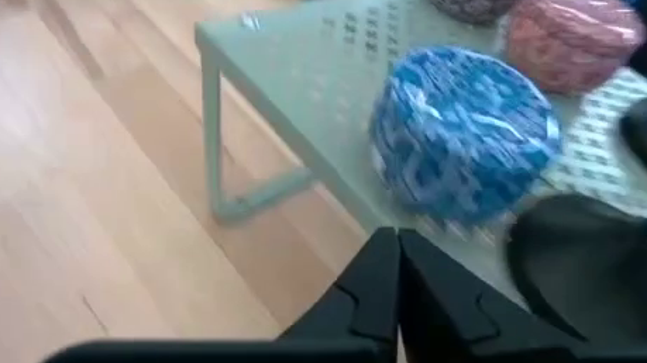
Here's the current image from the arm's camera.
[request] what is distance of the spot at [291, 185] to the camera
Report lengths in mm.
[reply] about 333 mm
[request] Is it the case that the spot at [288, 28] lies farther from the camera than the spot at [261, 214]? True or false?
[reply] false
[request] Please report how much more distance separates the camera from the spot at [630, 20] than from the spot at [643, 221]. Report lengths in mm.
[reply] about 62 mm
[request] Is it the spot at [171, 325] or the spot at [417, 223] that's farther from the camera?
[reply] the spot at [171, 325]
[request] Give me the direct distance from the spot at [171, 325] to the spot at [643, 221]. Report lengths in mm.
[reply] about 231 mm
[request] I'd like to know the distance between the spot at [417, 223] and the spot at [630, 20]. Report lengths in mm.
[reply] about 168 mm
